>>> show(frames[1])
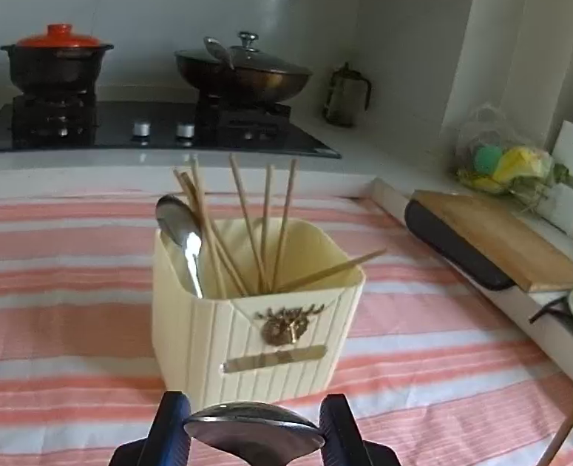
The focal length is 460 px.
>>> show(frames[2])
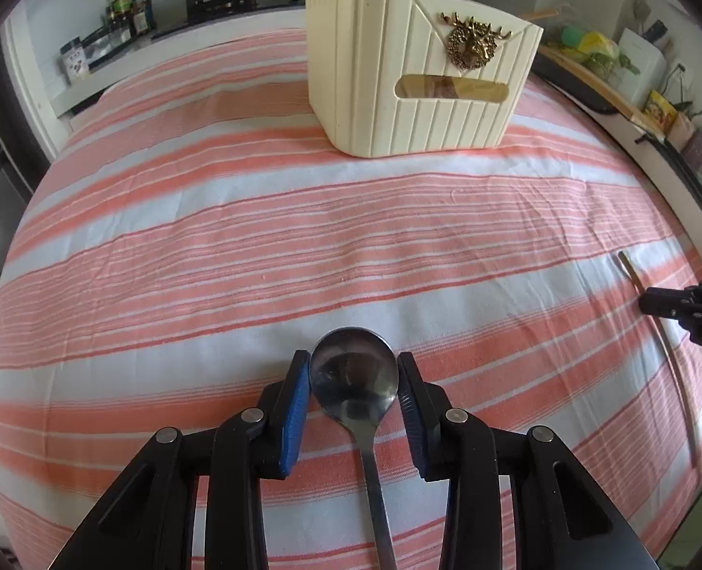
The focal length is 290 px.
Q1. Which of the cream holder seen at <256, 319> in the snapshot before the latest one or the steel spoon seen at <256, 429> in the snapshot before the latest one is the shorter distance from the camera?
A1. steel spoon

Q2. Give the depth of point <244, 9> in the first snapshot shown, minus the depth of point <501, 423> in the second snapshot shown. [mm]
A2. 1110

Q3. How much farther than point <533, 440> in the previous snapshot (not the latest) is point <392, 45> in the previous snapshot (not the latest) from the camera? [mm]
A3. 796

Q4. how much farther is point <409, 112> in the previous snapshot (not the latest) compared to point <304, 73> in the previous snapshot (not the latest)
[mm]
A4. 165

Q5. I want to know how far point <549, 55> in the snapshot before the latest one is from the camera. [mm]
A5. 941

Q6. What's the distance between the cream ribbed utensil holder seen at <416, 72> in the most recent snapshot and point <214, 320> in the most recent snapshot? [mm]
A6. 182

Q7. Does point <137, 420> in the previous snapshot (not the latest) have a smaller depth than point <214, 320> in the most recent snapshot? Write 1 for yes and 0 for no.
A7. 0

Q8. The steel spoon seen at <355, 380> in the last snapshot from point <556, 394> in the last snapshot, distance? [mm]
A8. 111

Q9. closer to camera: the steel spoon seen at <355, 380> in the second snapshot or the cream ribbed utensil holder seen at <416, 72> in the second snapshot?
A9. steel spoon

